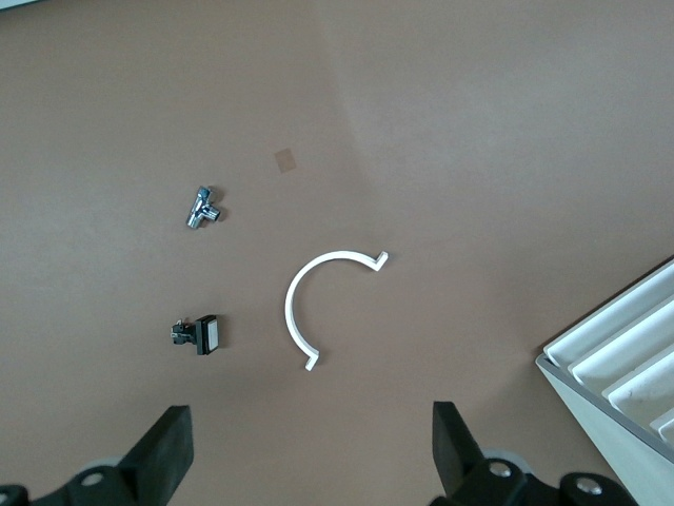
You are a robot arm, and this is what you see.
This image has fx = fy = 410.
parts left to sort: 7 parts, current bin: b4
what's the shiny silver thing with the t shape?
a metal t-shaped pipe fitting

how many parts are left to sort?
there are 7 parts left to sort.

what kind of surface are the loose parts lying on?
they're on a plain, smooth beige-brown surface.

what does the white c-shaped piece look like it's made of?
it looks like it's made of plastic.

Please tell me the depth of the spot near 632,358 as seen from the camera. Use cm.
51 cm or so.

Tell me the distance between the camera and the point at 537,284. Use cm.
Approximately 59 cm.

